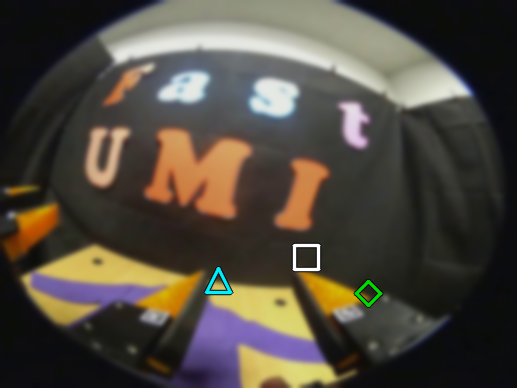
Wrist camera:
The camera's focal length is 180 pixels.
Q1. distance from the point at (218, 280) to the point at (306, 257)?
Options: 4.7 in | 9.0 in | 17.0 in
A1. 17.0 in

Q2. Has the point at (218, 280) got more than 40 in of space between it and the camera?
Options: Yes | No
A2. No

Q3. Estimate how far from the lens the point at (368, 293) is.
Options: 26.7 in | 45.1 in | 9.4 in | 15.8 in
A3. 26.7 in

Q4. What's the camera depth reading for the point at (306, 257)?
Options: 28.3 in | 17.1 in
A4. 28.3 in

